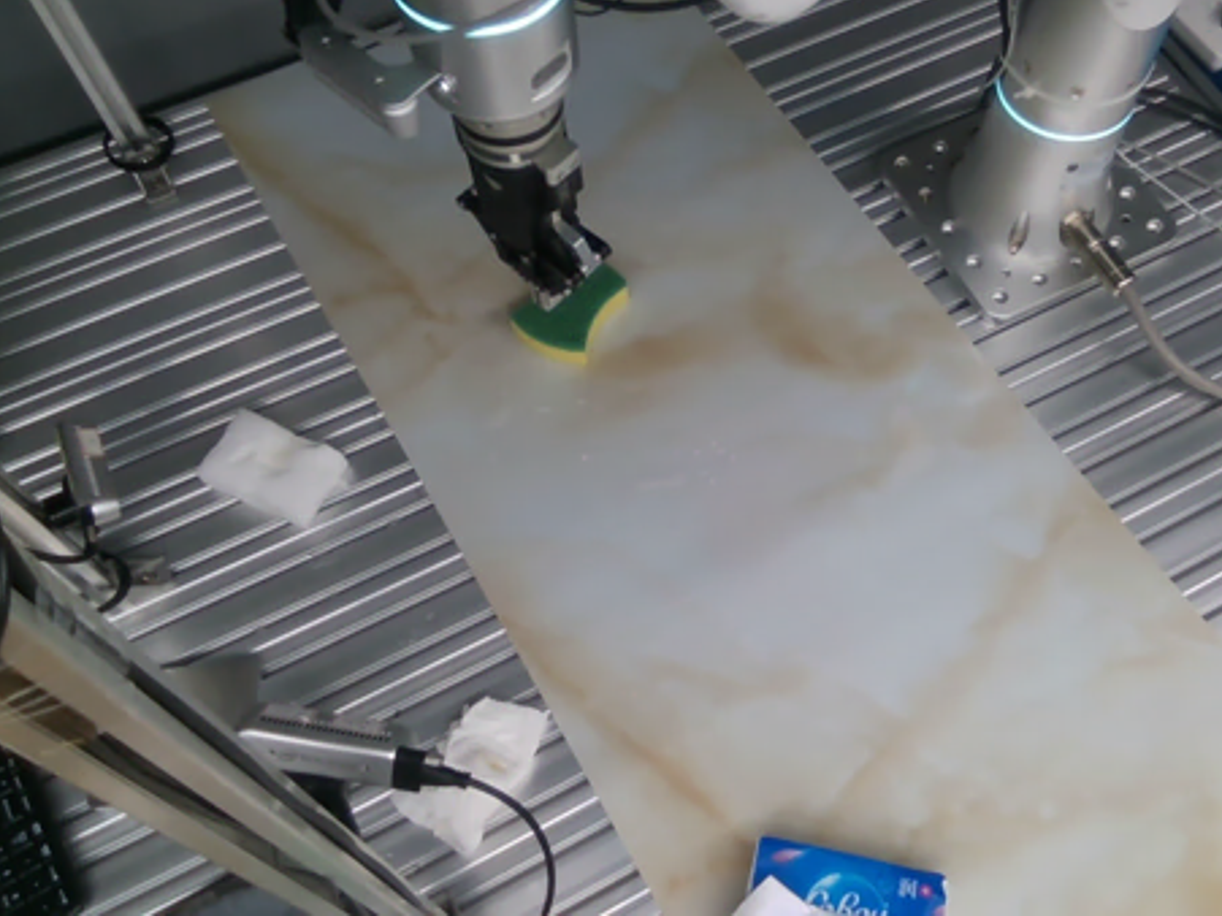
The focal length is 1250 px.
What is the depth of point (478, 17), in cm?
67.2
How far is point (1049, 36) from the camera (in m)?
1.00
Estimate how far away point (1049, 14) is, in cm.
99.1
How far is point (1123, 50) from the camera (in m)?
0.99
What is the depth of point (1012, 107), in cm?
108.8
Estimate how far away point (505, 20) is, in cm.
67.9
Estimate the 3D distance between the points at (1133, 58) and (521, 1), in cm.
54.8
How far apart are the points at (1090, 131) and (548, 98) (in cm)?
53.2
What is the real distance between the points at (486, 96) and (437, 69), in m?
0.03
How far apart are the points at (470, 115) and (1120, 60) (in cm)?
54.1
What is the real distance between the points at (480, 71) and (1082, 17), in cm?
50.1
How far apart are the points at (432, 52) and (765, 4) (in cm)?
19.7
